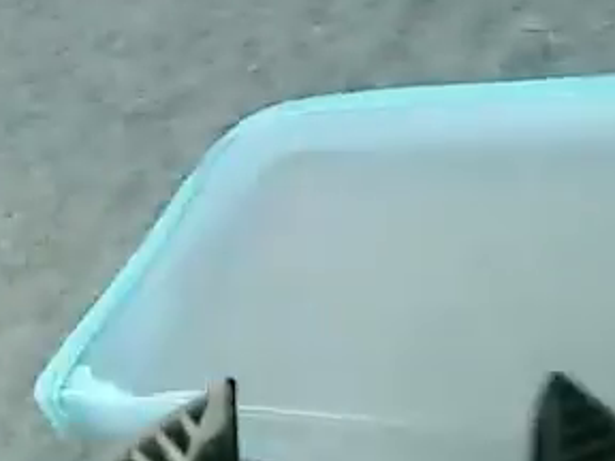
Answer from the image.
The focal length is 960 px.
65 centimetres: is point (x=54, y=105) farther than that from the camera?
Nope
Seen from the camera, which is farther off, point (x=569, y=451) or point (x=58, y=436)?
point (x=58, y=436)
In this image, which is closer: point (x=517, y=71) or point (x=156, y=103)?
point (x=517, y=71)
Which is nearest the camera out of point (x=534, y=16) and point (x=174, y=3)?
point (x=534, y=16)
Give an estimate of the distance between point (x=174, y=3) and point (x=534, y=16). Use cm. Just the number.
14.6
